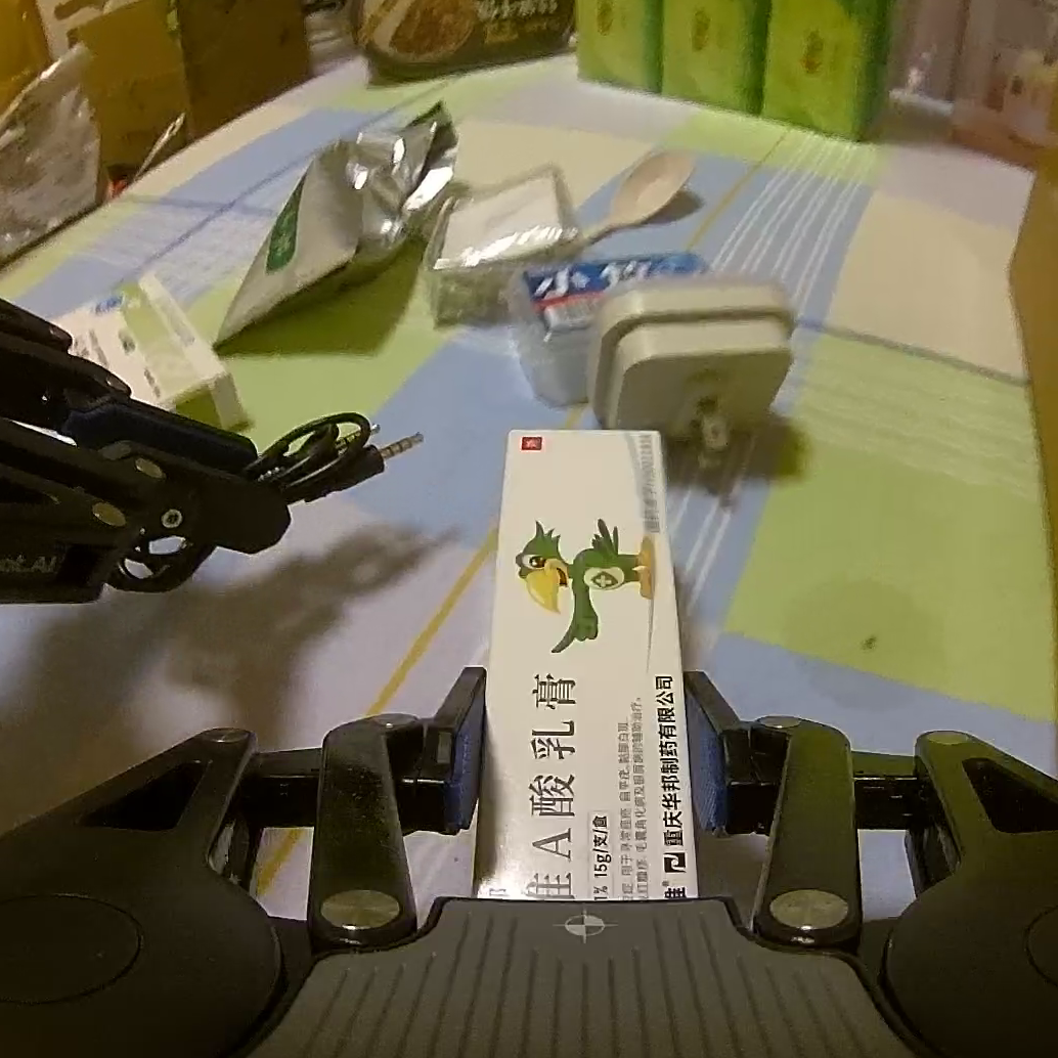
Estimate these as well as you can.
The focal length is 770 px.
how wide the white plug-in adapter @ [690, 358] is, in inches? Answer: roughly 2.4in
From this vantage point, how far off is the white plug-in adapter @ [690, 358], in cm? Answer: roughly 22.5cm
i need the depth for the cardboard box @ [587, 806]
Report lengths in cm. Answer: roughly 11.8cm
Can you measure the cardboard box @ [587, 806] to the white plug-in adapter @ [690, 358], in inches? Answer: roughly 5.7in
